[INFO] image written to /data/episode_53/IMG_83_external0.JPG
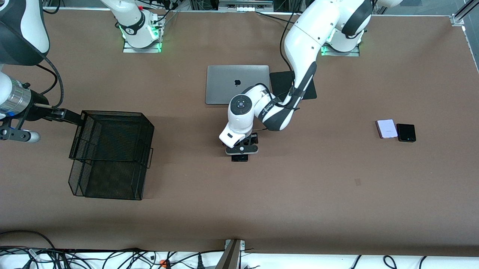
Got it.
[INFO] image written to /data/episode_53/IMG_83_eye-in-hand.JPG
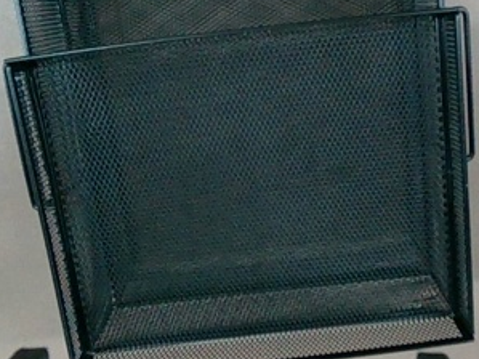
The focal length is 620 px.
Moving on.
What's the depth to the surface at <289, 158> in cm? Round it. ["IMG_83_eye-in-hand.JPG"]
48

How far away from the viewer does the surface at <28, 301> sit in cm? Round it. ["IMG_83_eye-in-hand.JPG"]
55

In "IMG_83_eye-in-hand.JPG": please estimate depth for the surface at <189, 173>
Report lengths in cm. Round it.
50

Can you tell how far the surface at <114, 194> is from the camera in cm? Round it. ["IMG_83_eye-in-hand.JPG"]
50

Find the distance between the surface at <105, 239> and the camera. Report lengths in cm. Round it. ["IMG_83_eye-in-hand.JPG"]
47

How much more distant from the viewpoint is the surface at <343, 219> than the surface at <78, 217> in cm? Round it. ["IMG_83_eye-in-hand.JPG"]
8

